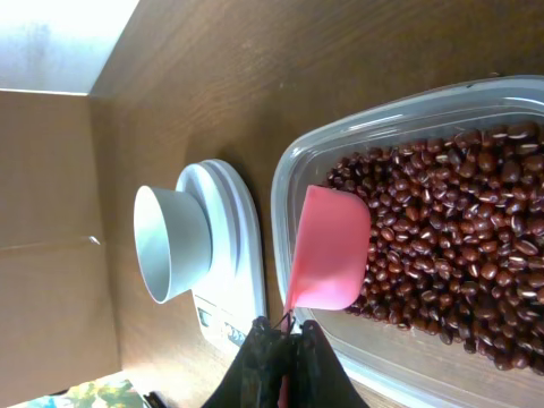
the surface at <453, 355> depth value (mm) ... 155
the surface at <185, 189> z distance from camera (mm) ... 414
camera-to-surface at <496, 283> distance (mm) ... 144
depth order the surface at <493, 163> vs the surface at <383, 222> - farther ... surface at <383, 222>
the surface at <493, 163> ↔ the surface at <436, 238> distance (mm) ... 45
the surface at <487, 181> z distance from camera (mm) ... 136
